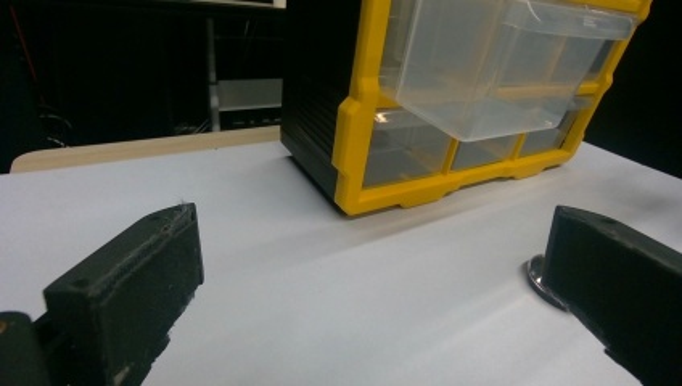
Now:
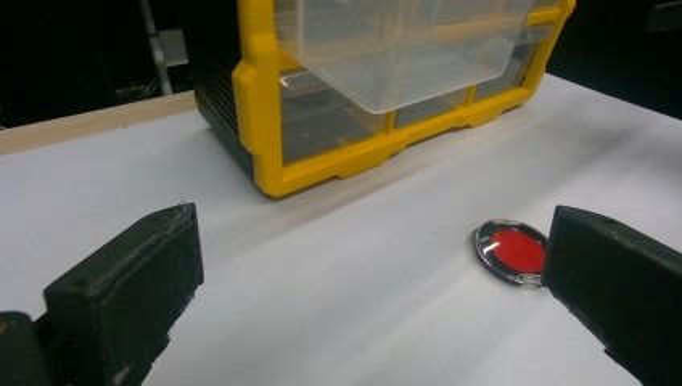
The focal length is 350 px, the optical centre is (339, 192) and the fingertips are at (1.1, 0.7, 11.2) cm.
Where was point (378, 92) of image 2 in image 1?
[462, 127]
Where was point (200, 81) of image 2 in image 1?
[295, 114]
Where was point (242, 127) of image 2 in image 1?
[336, 150]
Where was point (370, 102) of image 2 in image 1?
[457, 132]
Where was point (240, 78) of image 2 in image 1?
[346, 109]
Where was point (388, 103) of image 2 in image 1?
[472, 134]
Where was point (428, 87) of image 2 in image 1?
[497, 128]
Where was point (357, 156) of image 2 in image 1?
[419, 190]
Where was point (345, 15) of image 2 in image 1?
[429, 75]
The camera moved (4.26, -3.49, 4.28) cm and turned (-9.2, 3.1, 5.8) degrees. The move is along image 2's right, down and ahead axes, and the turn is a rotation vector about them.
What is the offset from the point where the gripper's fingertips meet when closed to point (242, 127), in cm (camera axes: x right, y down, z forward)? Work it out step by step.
In image 1: (336, 150)
Lens distortion: small
Without the rotation = (336, 150) rotated by (9.2, -3.1, -5.8) degrees = (309, 93)
Disparity in x = 309 - 242 = 67 px
Pixels from centre = 309 - 339 = -30 px
Depth = (focal length * move right - pixels from centre * move ahead) / disparity = (350 * 4.26 - (-30) * 4.28) / 67 = (1491 - (-128.4)) / 67 = 1619.4 / 67 = 24.2 cm
Right of the camera = (x - centre x) * depth / focal length = (242 - 339) * 24.2 / 350 = -6.7 cm
Down from the camera = (y - centre y) * depth / focal length = (127 - 192) * 24.2 / 350 = -4.5 cm
Offset = (right, down, depth) - fingertips = (-6.7, -4.5, 24.2) - (1.1, 0.7, 11.2) = (-7.8, -5.2, 13.0) cm
Between the fingers? no
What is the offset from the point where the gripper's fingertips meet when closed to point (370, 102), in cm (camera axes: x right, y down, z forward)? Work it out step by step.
In image 1: (457, 132)
Lens distortion: small
Without the rotation = (457, 132) rotated by (9.2, -3.1, -5.8) degrees = (431, 62)
Disparity in x = 431 - 370 = 61 px
Pixels from centre = 431 - 339 = 92 px
Depth = (focal length * move right - pixels from centre * move ahead) / disparity = (350 * 4.26 - 92 * 4.28) / 61 = (1491 - 393.76) / 61 = 1097.24 / 61 = 18.0 cm
Right of the camera = (x - centre x) * depth / focal length = (370 - 339) * 18.0 / 350 = 1.6 cm
Down from the camera = (y - centre y) * depth / focal length = (102 - 192) * 18.0 / 350 = -4.6 cm
Offset = (right, down, depth) - fingertips = (1.6, -4.6, 18.0) - (1.1, 0.7, 11.2) = (0.5, -5.3, 6.8) cm
Between the fingers? no
